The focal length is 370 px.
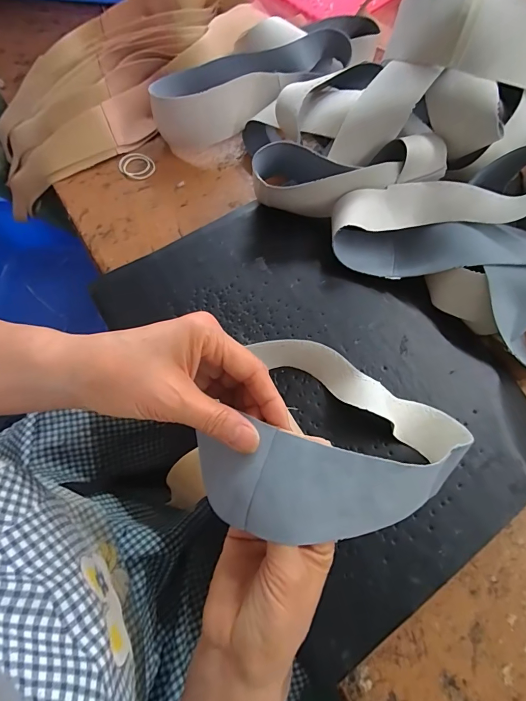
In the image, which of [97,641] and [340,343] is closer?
[97,641]

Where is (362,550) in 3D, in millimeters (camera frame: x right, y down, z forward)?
(84, 166, 326)

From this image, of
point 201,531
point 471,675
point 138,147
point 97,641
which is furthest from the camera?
point 138,147

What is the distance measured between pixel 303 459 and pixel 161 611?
0.299 meters

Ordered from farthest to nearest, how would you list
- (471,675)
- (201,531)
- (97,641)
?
1. (201,531)
2. (471,675)
3. (97,641)

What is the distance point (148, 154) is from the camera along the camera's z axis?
48.4 centimetres

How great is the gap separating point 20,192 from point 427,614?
2.183 ft

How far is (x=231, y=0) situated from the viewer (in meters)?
0.526

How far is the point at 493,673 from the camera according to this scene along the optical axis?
1.039ft

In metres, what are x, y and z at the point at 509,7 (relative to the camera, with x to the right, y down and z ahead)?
(0.214, -0.299, 0.294)

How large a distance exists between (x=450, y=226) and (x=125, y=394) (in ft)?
1.149

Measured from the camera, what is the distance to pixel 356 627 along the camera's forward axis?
30.6 centimetres

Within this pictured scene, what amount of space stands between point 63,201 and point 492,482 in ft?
1.839

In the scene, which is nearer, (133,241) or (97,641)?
(97,641)

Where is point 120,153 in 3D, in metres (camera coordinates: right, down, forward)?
(-0.189, -0.264, 0.471)

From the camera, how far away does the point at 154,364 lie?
21.5cm

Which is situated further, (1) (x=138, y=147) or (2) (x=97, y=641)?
(1) (x=138, y=147)

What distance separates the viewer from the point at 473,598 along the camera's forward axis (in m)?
0.333

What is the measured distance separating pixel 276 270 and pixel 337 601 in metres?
0.310

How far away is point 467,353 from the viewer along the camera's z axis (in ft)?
1.265

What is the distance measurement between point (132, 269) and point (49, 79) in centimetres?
29.5

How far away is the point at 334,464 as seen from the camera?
0.753 ft

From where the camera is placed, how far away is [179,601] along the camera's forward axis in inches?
15.96
